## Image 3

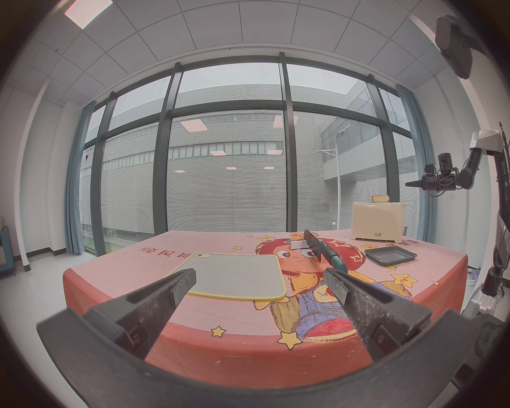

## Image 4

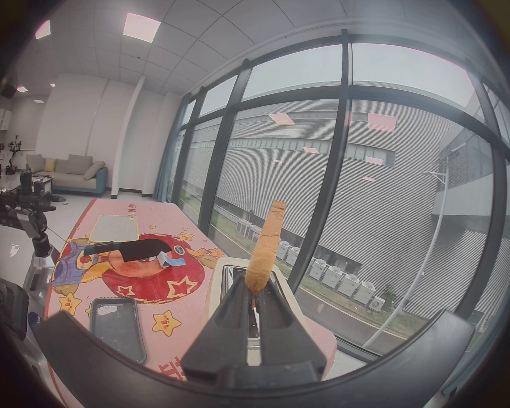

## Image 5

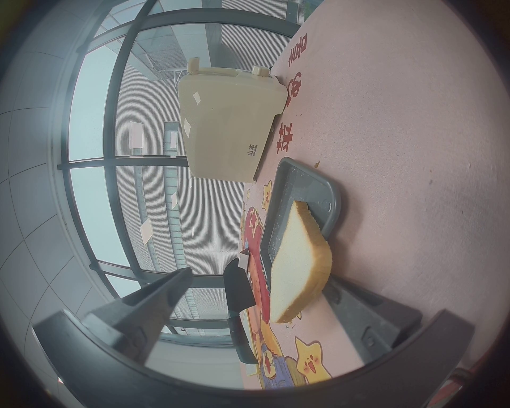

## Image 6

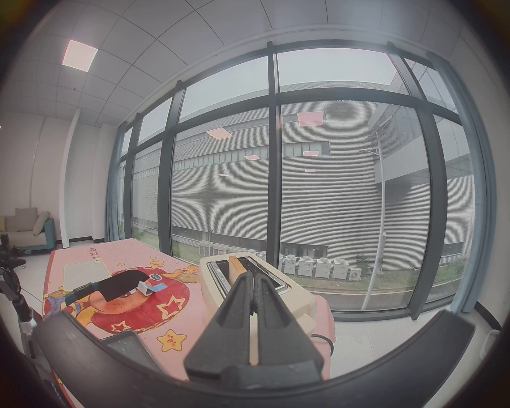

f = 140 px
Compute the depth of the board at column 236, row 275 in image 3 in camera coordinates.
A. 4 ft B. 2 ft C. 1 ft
C

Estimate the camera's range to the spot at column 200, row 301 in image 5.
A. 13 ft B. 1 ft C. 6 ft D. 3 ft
C

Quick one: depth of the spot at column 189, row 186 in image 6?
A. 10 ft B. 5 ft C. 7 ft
B

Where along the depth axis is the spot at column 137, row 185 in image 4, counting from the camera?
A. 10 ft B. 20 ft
A

